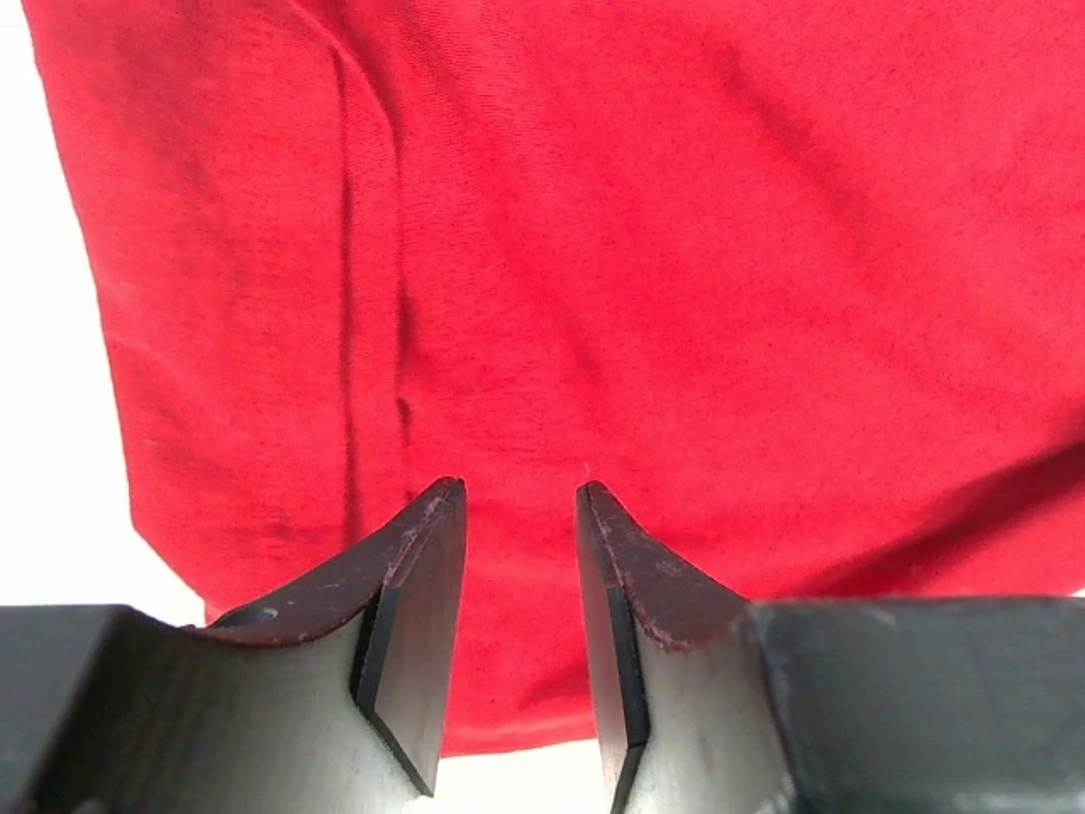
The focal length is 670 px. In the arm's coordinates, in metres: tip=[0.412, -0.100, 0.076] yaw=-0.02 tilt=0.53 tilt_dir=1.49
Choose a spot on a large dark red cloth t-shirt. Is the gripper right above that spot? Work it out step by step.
Large dark red cloth t-shirt: pixel (736, 262)
Spot straight below the gripper: (521, 407)
Error right in the image ≈ 0.061 m
Error up in the image ≈ 0.042 m
Image right, in the arm's axes = (cos(yaw), sin(yaw)) = (cos(-0.02), sin(-0.02)) = (1.000, -0.020)
Image up, in the arm's axes = (-sin(yaw), cos(yaw)) = (0.020, 1.000)
Move = error right · image right + error up · image up = 0.061 · (1.000, -0.020) + 0.042 · (0.020, 1.000) = (0.062, 0.041) m
New position = tip + move = (0.412, -0.100) + (0.062, 0.041) = (0.474, -0.059) m
Distance to move = √(0.062² + 0.041²) = 0.074 m
Lined up (within 0.02 m)? 0.074 ≥ 0.02, so no
